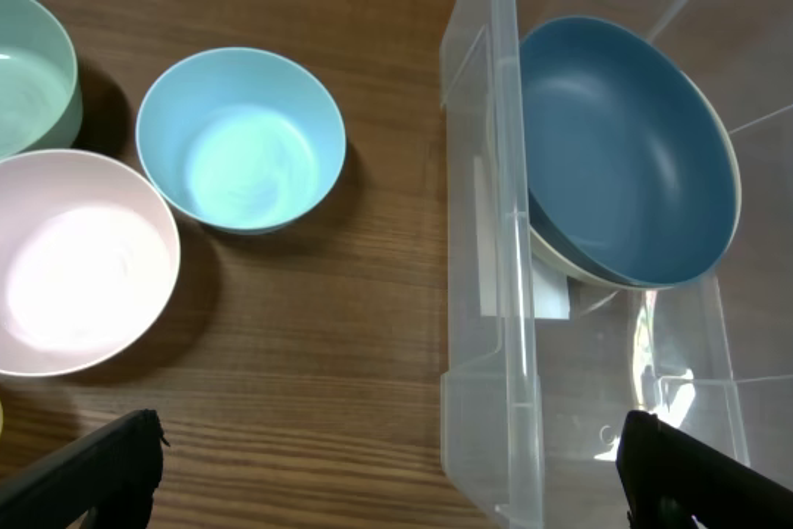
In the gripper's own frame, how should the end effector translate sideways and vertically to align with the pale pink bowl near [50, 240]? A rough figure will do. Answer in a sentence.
The alignment correction needed for the pale pink bowl near [50, 240] in the end effector's frame is 20 centimeters to the left and 4 centimeters down.

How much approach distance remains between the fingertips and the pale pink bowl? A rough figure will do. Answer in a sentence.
The remaining forward travel before the fingers are even with the pale pink bowl is 19 centimeters.

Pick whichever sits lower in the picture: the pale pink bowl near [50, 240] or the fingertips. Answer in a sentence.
In the picture, the fingertips appear lower than the pale pink bowl near [50, 240].

